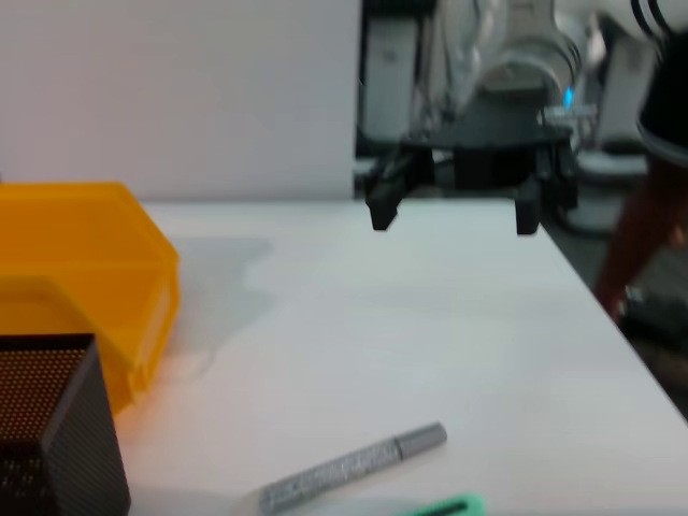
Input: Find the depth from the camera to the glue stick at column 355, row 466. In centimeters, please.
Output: 35.9 cm
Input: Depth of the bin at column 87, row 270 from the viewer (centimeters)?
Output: 46.3 cm
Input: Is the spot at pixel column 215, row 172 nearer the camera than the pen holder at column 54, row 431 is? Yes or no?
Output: no
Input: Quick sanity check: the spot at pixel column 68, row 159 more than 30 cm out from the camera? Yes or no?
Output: yes
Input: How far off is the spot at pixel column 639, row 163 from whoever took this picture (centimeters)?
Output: 248.2 cm
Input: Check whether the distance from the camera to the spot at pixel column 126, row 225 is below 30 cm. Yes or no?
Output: no
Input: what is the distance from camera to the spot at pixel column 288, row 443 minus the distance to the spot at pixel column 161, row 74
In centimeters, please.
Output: -28.9 cm
